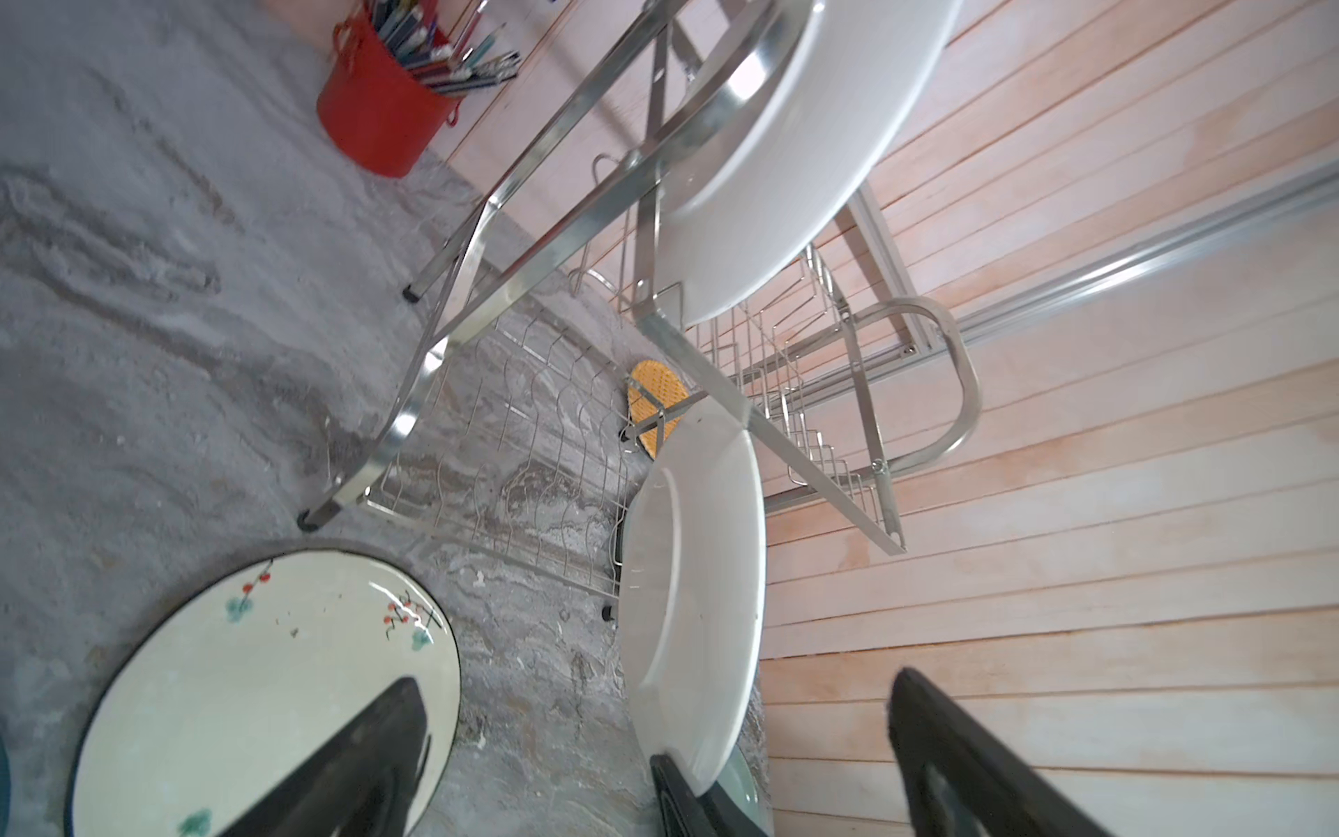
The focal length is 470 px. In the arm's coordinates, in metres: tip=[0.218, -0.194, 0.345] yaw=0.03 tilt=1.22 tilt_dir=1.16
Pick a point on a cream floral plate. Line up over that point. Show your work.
Cream floral plate: pixel (272, 658)
Where the gripper would land: (218, 732)
Offset right in the image ≈ 0.013 m
Offset up in the image ≈ 0.039 m
Image right, in the arm's axes = (cos(yaw), sin(yaw)) = (cos(0.03), sin(0.03)) = (1.000, 0.030)
Image up, in the arm's axes = (-sin(yaw), cos(yaw)) = (-0.030, 1.000)
Move = offset right × image right + offset up × image up = 0.013 × (1.000, 0.030) + 0.039 × (-0.030, 1.000) = (0.012, 0.039) m
Goal = tip + move = (0.218, -0.194) + (0.012, 0.039) = (0.230, -0.155) m
Distance to move = √(0.012² + 0.039²) = 0.041 m
Lined up already (within 0.02 m)? 0.041 ≥ 0.02, so no
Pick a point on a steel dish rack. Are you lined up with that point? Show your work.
Steel dish rack: pixel (518, 472)
Where the gripper would land: (218, 732)
Offset right in the image ≈ 0.174 m
Offset up in the image ≈ 0.228 m
Image right, in the arm's axes = (cos(yaw), sin(yaw)) = (cos(0.03), sin(0.03)) = (1.000, 0.030)
Image up, in the arm's axes = (-sin(yaw), cos(yaw)) = (-0.030, 1.000)
Move = offset right × image right + offset up × image up = 0.174 × (1.000, 0.030) + 0.228 × (-0.030, 1.000) = (0.167, 0.233) m
Goal = tip + move = (0.218, -0.194) + (0.167, 0.233) = (0.385, 0.039) m
Distance to move = √(0.167² + 0.233²) = 0.287 m
Lined up (within 0.02 m)? 0.287 ≥ 0.02, so no
